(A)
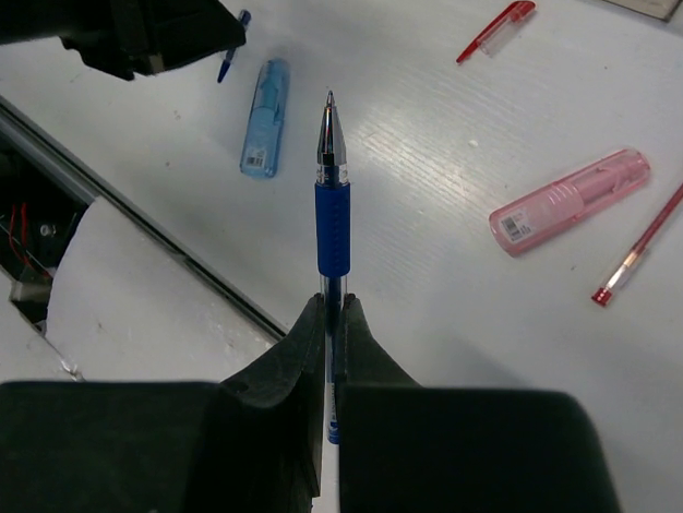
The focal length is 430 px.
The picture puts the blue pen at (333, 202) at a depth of 12.4cm.
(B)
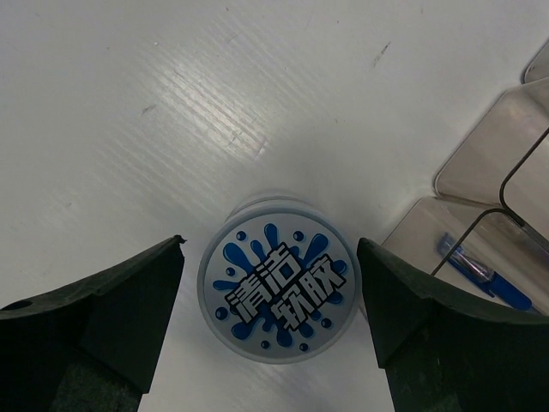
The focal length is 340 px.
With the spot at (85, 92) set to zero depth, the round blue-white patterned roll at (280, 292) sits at -5.3cm.
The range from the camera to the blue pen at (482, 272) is 19.6cm.
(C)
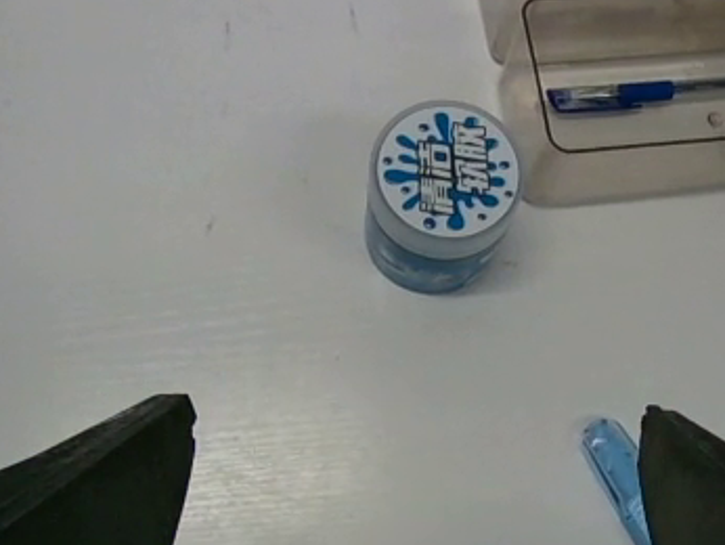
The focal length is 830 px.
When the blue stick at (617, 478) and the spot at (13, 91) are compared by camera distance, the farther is the spot at (13, 91).
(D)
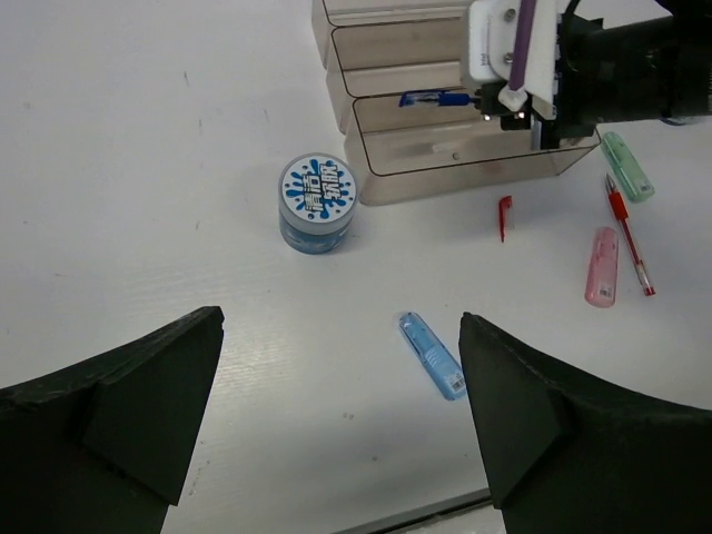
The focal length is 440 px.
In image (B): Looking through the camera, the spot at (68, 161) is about 18.6cm away.
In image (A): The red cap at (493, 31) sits 25.3cm from the camera.
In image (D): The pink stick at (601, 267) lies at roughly 43.1cm from the camera.
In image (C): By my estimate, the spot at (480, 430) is 37.1cm from the camera.
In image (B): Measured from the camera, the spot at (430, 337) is 7.6cm away.
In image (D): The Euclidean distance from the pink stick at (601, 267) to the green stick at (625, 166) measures 12.6cm.
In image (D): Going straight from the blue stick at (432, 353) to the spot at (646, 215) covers 29.7cm.
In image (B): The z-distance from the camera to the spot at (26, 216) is 18.8cm.
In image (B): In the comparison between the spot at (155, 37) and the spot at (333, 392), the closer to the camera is the spot at (155, 37).
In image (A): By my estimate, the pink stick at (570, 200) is 22.6cm from the camera.
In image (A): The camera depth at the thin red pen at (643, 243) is 22.0cm.
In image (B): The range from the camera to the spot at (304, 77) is 18.7cm.
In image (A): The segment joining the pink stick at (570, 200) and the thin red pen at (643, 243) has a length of 4.4cm.
